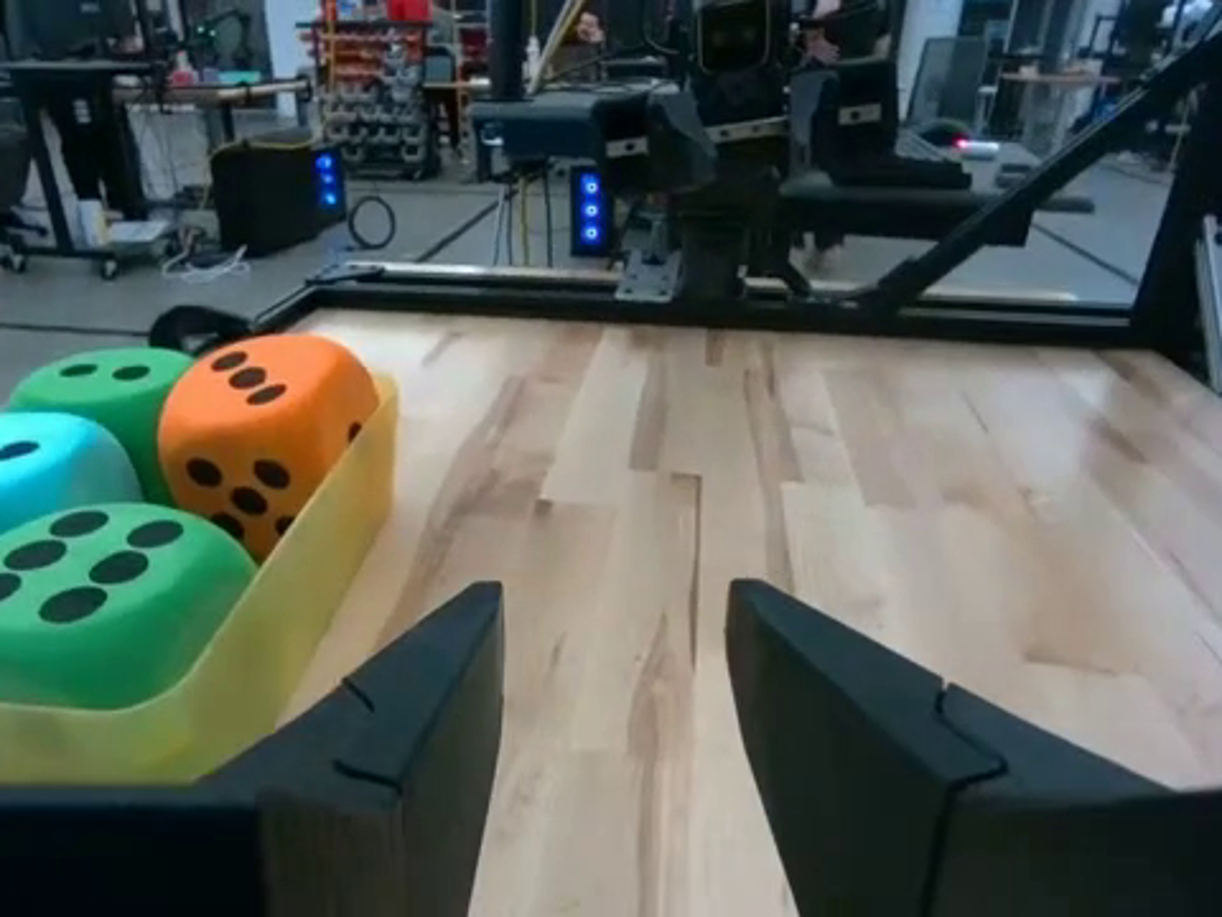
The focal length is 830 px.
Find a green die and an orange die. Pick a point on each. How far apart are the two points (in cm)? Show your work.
Green die: at (108, 385), depth ≈ 38.4 cm
Orange die: at (271, 403), depth ≈ 35.5 cm
Offset in the image plane ≈ 8.7 cm
Depth offset = 38.4 - 35.5 = 2.9 cm
Total distance = √(offset in the image plane² + depth offset²) = √(8.7² + 2.9²) = 9.2 cm
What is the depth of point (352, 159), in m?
5.333
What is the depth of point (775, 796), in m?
0.090
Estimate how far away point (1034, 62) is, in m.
4.878
